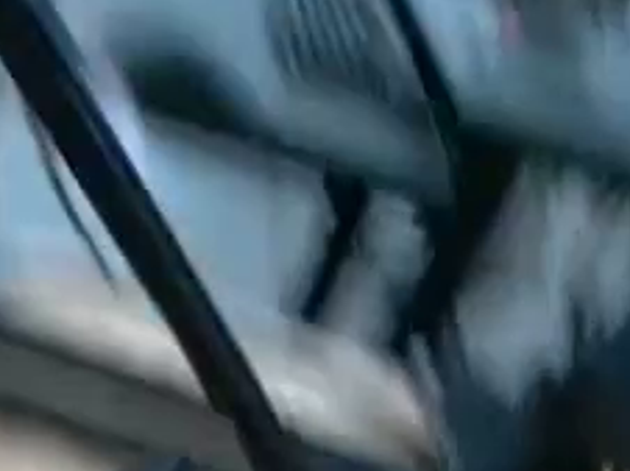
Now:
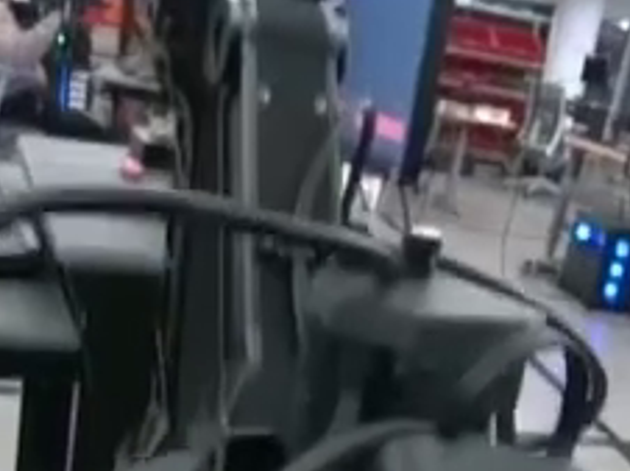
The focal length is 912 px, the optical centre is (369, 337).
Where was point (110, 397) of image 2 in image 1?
[460, 235]
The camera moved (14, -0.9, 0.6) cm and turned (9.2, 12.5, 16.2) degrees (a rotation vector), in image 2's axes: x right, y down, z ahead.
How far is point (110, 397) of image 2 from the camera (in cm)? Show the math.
Match in image 1: (460, 235)
Lens distortion: small
Without the rotation = (460, 235) rotated by (-9.2, -12.5, -16.2) degrees = (251, 387)
Disparity in x = 251 - 110 = 141 px
Pixels from centre = 251 - 369 = -118 px
Depth = (focal length * move right - pixels from centre * move ahead) / disparity = (912 * 14 - (-118) * 0.6) / 141 = (12768 - (-70.8)) / 141 = 12838.8 / 141 = 91.1 cm
